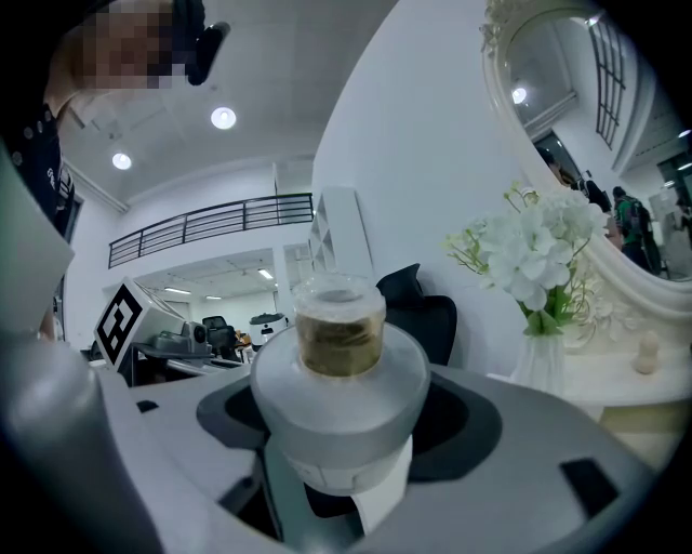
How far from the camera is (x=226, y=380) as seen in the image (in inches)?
2.45

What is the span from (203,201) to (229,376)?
476.5 cm

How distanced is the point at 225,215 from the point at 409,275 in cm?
402.0

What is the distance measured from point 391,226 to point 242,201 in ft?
12.376

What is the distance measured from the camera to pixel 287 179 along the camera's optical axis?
3684 millimetres

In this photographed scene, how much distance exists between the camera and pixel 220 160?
9.396ft

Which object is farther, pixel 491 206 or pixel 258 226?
pixel 258 226

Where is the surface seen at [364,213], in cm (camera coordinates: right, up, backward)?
(13.4, 47.4, -108.2)

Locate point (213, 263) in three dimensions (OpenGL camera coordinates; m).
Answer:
(-2.791, 0.390, -2.901)

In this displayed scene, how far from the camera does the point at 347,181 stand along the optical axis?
1.286 m

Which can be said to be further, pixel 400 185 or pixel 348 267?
pixel 348 267

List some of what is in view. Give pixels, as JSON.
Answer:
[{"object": "jar", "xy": [341, 342]}]

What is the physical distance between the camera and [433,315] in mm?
525

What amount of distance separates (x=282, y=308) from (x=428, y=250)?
275.0 centimetres

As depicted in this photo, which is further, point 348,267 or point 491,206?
point 348,267

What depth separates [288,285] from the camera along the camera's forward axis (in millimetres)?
2953

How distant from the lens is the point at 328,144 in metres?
1.673

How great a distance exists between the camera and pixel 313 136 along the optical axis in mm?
3104
